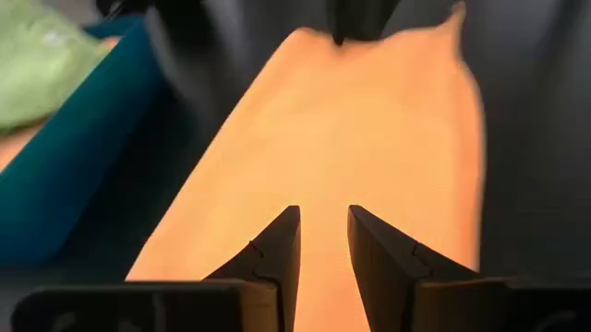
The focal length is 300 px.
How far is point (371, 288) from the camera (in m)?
0.081
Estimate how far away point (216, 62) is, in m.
0.372
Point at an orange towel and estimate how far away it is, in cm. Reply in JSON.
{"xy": [352, 130], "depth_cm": 23.9}
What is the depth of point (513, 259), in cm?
15.6
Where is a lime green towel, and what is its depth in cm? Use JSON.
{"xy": [50, 54], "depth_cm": 25.6}
